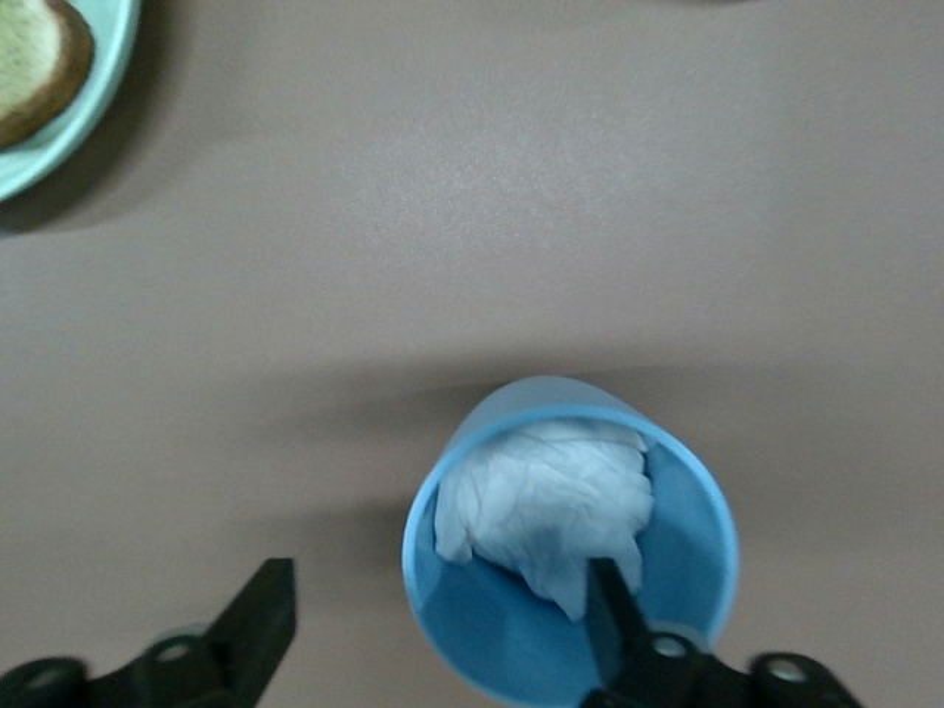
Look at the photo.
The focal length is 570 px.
If the gripper's fingertips can go 9 cm, is the bright blue cup at <509, 640> close enough to reach in a straight line?
A) No B) Yes
Answer: B
In relation to the green plate at <37, 155>, is the bright blue cup at <509, 640> right or left in the image?
A) right B) left
Answer: A
On screen, must the bright blue cup at <509, 640> move down or up to reach the green plate at <37, 155>?
A) down B) up
Answer: B
